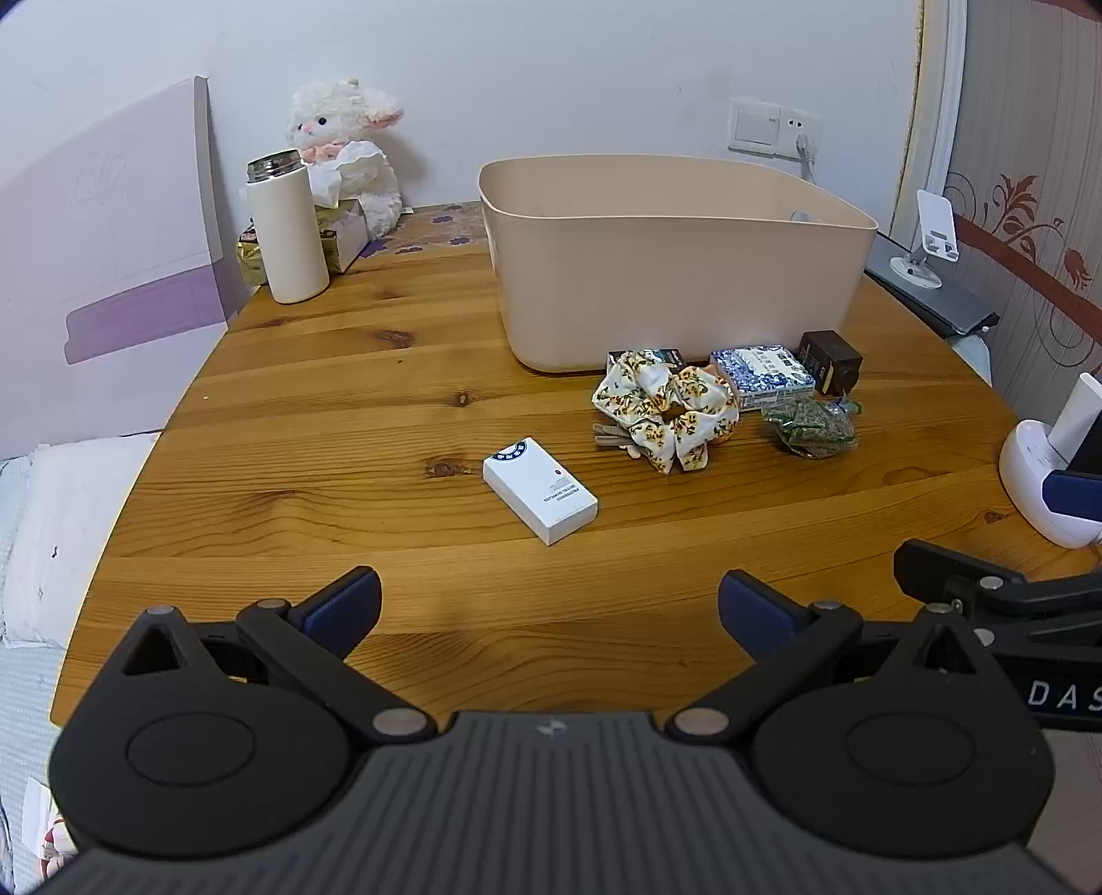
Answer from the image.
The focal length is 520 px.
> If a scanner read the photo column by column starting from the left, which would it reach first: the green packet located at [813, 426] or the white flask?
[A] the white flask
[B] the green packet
A
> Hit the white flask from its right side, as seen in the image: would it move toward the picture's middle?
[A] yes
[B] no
B
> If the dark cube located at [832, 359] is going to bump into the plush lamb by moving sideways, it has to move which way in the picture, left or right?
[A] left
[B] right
A
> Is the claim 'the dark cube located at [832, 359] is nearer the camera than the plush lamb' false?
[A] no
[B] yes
A
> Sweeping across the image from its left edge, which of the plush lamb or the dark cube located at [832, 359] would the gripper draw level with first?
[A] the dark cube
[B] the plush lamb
B
